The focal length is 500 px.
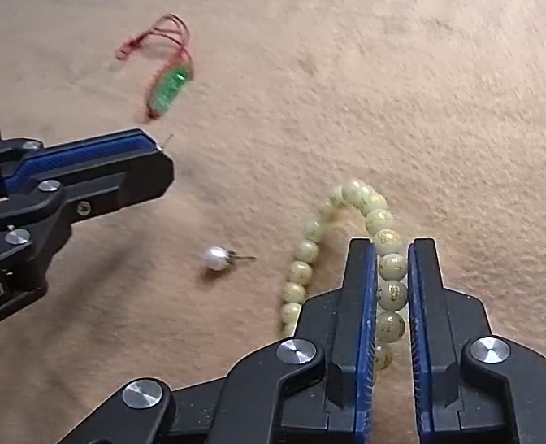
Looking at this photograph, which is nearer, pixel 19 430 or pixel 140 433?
pixel 140 433

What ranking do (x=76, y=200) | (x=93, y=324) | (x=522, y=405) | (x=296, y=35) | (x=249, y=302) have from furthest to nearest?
(x=296, y=35) > (x=93, y=324) > (x=249, y=302) > (x=76, y=200) > (x=522, y=405)

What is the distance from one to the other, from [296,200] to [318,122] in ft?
0.116

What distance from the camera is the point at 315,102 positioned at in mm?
201

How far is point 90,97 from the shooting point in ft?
0.881

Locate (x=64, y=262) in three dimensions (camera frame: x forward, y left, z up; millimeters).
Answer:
(216, 96, -22)

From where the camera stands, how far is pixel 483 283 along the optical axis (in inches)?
5.56

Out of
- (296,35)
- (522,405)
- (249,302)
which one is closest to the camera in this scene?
(522,405)

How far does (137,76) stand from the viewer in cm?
26.0

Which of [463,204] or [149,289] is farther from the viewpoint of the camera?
[149,289]

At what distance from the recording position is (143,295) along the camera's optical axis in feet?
0.621

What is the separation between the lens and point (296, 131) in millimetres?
197

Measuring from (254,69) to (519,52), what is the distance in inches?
4.71

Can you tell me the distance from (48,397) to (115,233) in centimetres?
7.7

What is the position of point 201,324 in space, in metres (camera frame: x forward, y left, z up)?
(0.174, 0.026, -0.036)

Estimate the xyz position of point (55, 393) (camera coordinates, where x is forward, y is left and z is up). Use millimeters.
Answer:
(185, 92, -73)

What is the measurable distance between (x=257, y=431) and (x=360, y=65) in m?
0.171

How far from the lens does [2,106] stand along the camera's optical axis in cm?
31.0

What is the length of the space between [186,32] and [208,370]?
0.602ft

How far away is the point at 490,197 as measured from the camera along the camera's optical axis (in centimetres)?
15.3

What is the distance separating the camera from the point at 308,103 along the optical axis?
0.664 ft

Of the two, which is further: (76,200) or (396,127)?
(396,127)

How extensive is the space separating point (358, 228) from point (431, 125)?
4.8cm
